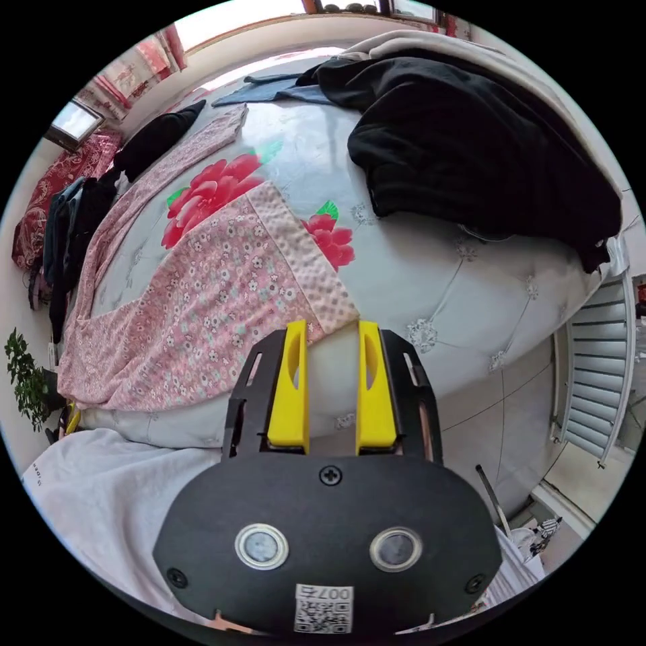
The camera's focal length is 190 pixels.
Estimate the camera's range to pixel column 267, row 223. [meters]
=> 0.169
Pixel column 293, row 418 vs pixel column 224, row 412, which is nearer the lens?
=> pixel column 293, row 418
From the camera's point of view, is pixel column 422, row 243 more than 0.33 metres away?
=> No
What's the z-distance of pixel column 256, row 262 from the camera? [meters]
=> 0.168
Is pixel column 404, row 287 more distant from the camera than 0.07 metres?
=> Yes
